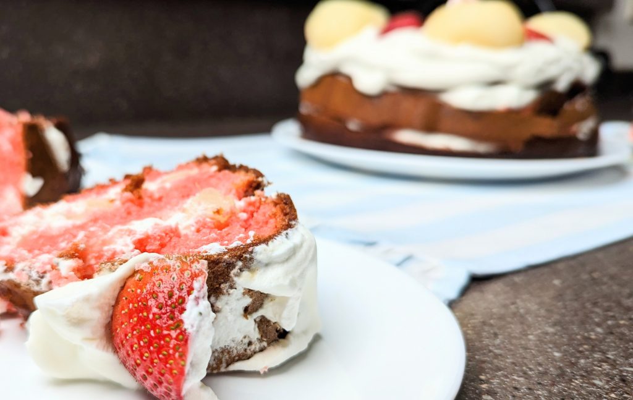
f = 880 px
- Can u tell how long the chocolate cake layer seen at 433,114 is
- 0.195 meters
